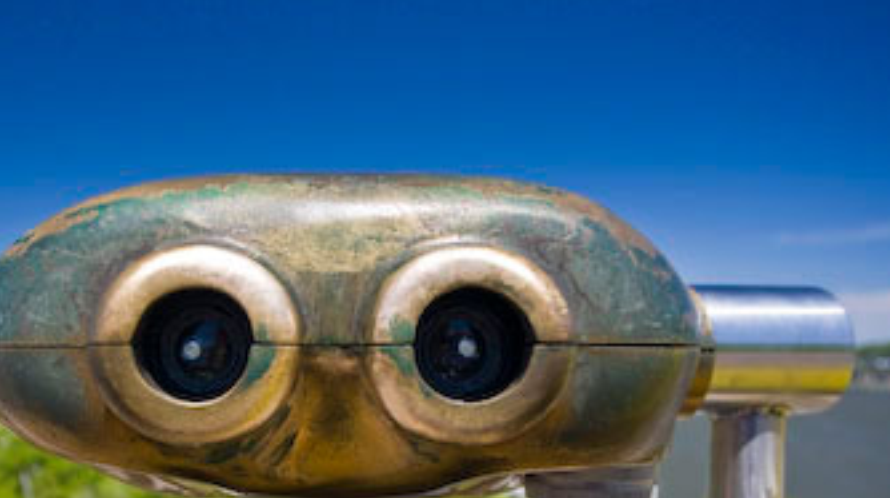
[request] I'd like the distance from the camera to point (126, 416). Report lengths in millimeters.
[reply] 290 millimeters
[request] Checking: how far is the viewer lens at (472, 344) from point (560, 339)? Report lengths in millimeters.
[reply] 23 millimeters
[request] I want to know how far the viewer lens at (472, 344) is from the camera. Report lengths in millimeters.
[reply] 296 millimeters
[request] If I'm looking through this camera, how far away is point (166, 344)? Report lengths in millimeters.
[reply] 294 millimeters
[request] How much distance separates the camera from point (560, 339)? Report lengths in millimeters.
[reply] 289 millimeters
